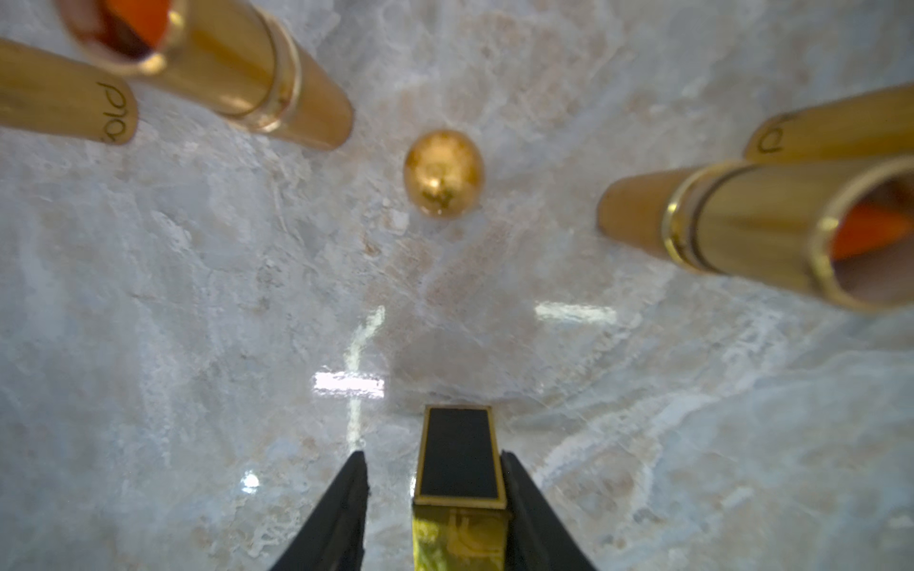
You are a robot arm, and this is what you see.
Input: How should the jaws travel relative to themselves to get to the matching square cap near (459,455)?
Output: Right 0.2 inches / up 0.4 inches / back 0.1 inches.
